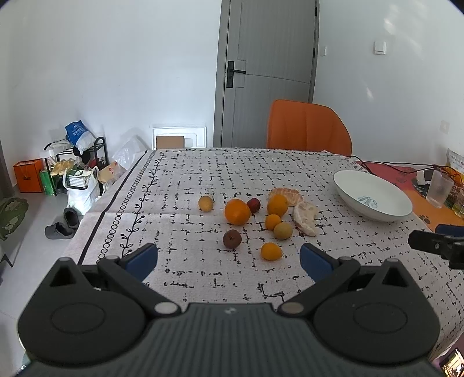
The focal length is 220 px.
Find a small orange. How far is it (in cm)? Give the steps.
Position in the image: (271, 250)
Edge pixels: (260, 251), (282, 251)
Span in pixels = 282 - 260 = 22 px
Actual span ≈ 2.9 cm
Depth = focal length · actual span / span in pixels = 220 · 2.9 / 22 = 29.0 cm
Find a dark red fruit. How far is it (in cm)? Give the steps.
Position in the image: (232, 238)
Edge pixels: (225, 246), (239, 232)
Span in pixels = √((239 - 225)² + (246 - 232)²) = 20 px
Actual span ≈ 2.7 cm
Depth = focal length · actual span / span in pixels = 220 · 2.7 / 20 = 29.7 cm
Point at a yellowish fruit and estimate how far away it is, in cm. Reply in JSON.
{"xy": [205, 203], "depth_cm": 35.9}
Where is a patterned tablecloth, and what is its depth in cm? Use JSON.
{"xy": [202, 180], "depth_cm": 46.0}
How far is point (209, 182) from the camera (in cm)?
45.3
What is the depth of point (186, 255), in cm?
27.1
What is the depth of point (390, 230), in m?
0.34
